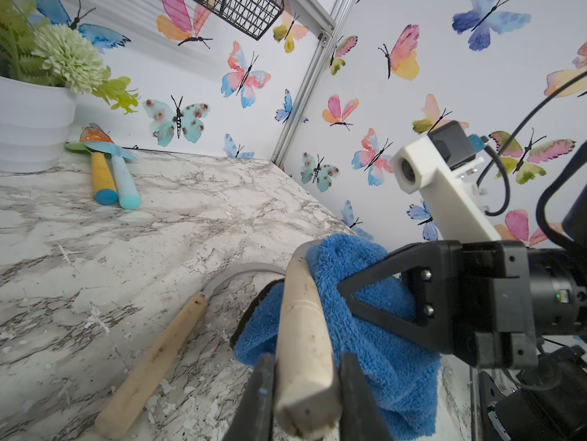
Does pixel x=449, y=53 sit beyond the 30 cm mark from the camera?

yep

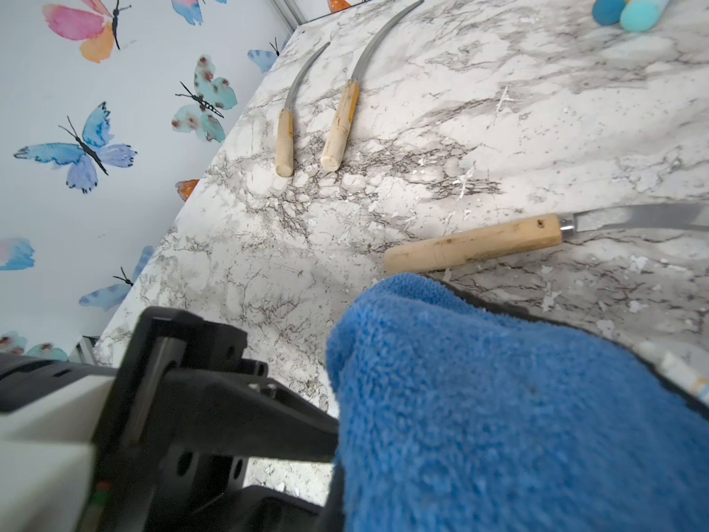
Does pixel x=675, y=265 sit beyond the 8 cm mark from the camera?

yep

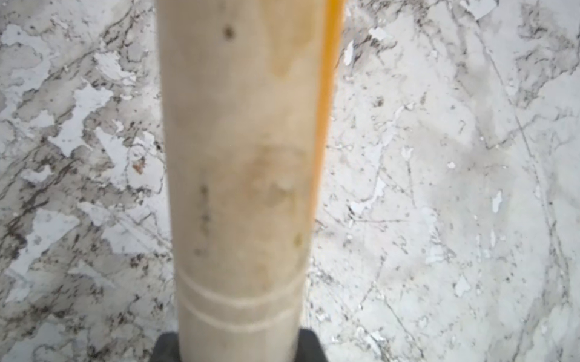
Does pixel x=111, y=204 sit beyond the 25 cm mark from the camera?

nope

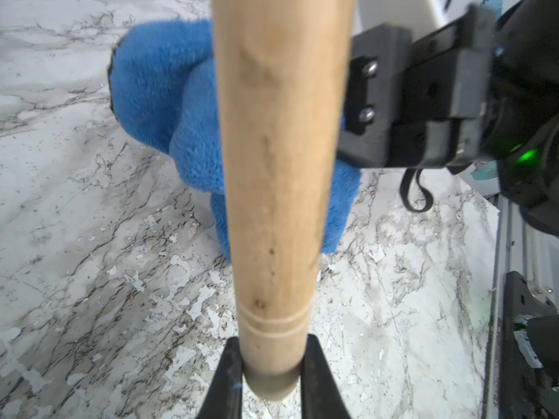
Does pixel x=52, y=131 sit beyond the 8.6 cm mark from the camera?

yep

